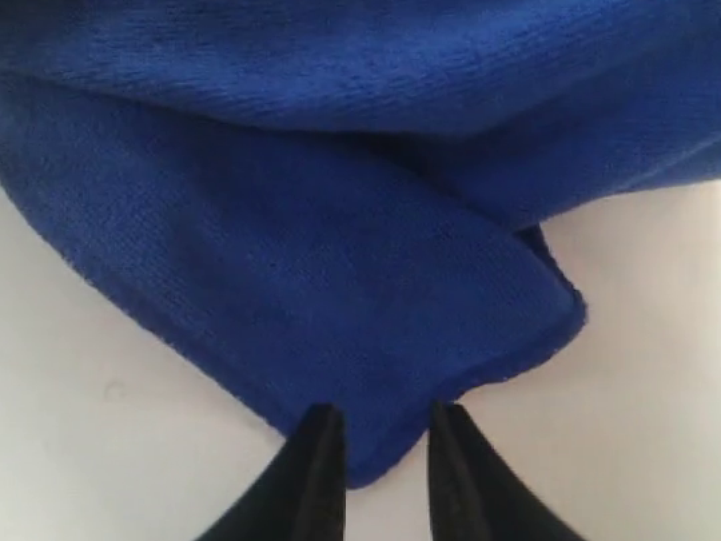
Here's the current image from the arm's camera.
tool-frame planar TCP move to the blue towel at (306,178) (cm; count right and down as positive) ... (-2, -4)
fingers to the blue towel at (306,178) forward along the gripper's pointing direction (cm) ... 4
